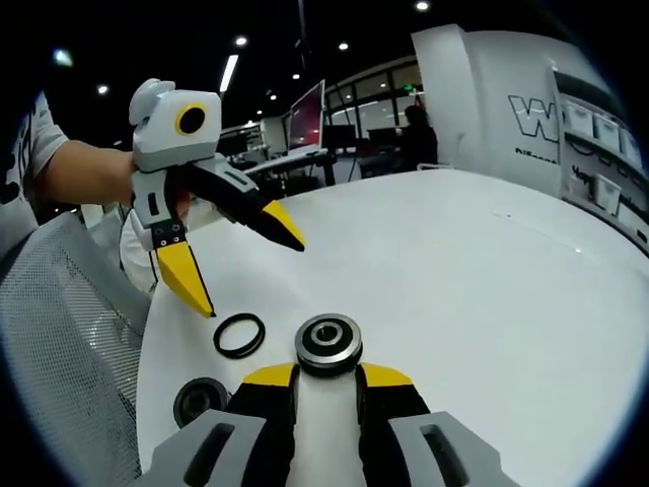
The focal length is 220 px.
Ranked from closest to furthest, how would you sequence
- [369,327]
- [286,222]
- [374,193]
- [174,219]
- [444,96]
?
[174,219], [369,327], [286,222], [374,193], [444,96]

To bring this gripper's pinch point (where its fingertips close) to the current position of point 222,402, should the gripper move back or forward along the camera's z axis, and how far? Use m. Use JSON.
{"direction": "back", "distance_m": 0.038}

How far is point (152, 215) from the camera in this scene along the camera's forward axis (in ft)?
0.348

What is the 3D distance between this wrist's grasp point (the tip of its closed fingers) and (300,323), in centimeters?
4.6

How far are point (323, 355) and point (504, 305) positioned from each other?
0.159m

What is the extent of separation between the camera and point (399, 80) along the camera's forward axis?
2.330m

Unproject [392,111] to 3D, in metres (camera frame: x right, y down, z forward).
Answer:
(1.051, -2.357, 2.704)

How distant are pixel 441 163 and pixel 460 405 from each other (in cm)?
246.6

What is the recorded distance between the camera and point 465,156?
1.675m

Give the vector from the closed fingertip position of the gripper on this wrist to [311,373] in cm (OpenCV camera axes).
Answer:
(-1.3, 0.9, -0.6)

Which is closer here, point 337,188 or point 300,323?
point 300,323

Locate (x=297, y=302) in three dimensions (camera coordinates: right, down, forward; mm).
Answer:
(-26, 39, 185)

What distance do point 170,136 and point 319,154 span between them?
51.7 cm

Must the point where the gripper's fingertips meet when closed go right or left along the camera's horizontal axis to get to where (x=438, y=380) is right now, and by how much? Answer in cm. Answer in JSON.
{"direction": "right", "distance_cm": 6.3}

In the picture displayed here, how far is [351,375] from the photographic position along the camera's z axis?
11.7 cm

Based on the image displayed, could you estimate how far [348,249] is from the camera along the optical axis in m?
0.262

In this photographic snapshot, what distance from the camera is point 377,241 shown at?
10.62 inches

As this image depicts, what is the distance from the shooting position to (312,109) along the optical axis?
55.2cm

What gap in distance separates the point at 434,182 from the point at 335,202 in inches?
14.91

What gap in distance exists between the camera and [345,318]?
0.136m

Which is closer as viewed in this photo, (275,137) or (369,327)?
(369,327)

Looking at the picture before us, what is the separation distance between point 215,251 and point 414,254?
293 millimetres

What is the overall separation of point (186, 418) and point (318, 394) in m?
0.081

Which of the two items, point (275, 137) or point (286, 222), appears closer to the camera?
point (286, 222)

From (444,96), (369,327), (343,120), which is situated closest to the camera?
(369,327)

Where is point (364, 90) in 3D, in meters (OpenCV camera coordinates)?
(0.660, -2.950, 2.866)

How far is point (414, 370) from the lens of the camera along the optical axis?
0.367 ft
